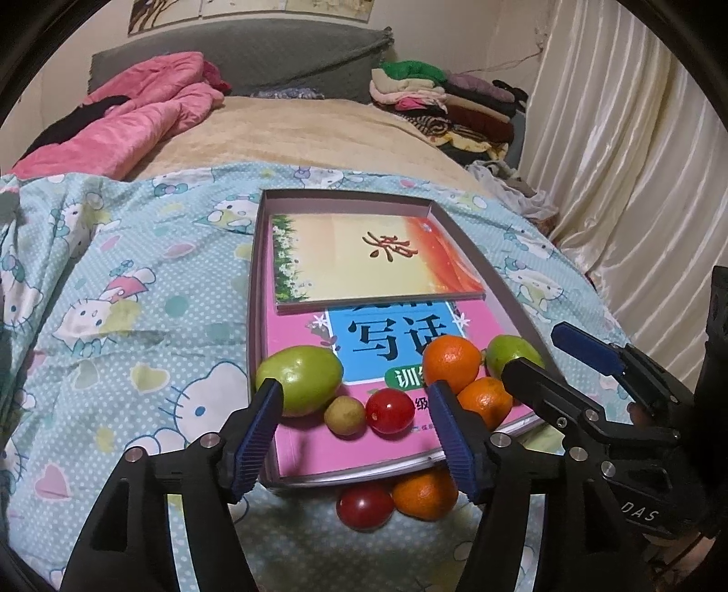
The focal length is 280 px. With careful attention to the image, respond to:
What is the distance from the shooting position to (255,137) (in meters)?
0.548

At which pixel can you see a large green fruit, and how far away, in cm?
(298, 380), 14.1 cm

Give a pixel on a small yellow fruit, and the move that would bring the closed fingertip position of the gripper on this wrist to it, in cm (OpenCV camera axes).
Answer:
(345,415), offset (-0.7, 2.2, 1.6)

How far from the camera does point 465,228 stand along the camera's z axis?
0.376m

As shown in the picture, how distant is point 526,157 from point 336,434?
1.910 metres

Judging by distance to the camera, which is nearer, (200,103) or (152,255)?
(152,255)

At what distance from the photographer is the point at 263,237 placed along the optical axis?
0.253 metres

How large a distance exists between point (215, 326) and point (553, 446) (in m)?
0.283

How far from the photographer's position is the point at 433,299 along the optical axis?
0.251 m

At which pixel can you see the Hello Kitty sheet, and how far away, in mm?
(137, 319), 170 mm

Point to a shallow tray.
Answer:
(255,292)

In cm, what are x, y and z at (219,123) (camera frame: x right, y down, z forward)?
(-44.2, -60.3, 66.8)

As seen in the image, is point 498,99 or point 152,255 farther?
point 498,99

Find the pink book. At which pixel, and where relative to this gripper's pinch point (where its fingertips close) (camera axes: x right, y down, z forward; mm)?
(310,446), offset (-28, 43, 17)

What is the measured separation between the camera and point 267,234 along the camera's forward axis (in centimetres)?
26.3

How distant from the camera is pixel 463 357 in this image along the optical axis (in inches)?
6.55

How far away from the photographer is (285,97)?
1214 mm

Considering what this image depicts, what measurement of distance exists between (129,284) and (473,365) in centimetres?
28.0

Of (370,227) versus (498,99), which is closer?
(370,227)

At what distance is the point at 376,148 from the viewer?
624mm

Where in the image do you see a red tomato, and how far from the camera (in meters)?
(390, 410), 0.151 meters

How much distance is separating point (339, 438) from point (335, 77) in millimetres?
2006

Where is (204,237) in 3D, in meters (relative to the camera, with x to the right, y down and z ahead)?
(-0.157, -0.076, 0.249)
